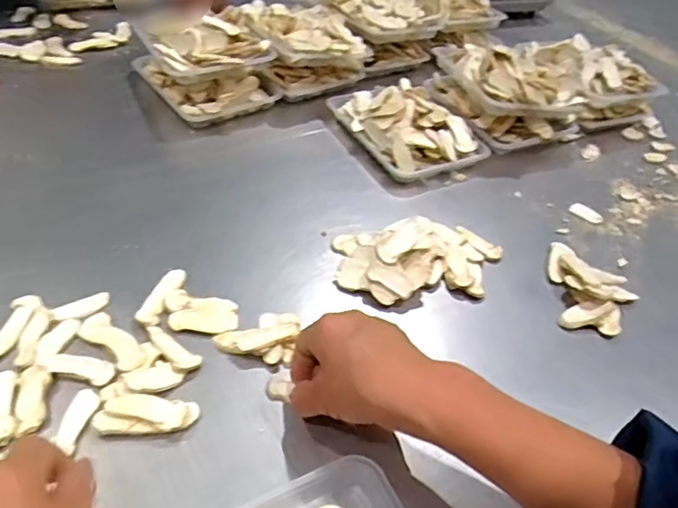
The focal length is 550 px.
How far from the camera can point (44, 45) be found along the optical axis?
29.81 inches

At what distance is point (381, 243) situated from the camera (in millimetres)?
497

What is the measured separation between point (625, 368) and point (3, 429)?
482 millimetres

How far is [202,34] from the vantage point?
65.6 cm

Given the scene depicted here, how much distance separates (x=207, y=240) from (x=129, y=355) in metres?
0.156

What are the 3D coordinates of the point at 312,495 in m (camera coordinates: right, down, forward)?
(-0.017, 0.153, 0.345)

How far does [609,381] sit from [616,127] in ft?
1.304

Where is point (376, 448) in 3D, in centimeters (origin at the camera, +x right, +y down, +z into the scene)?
(2.6, 13.4, 37.8)

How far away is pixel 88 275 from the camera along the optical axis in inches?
19.77

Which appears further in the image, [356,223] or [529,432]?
[356,223]

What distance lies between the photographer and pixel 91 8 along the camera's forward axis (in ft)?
2.780

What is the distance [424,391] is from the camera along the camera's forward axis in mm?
320

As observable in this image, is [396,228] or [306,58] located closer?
[396,228]

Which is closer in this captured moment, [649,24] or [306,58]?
[306,58]

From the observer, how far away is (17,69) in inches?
27.88

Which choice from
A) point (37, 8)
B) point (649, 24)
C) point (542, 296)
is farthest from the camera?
point (649, 24)

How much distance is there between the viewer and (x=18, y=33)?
77.8 centimetres

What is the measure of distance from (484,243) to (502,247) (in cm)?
1.8

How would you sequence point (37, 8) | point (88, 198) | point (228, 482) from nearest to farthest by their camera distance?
point (228, 482) < point (88, 198) < point (37, 8)

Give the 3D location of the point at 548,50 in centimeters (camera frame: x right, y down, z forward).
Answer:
(28.2, -27.4, 73.4)

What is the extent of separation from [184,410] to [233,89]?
0.426 m

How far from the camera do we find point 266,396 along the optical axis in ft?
1.318

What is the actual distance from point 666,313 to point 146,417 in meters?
0.463
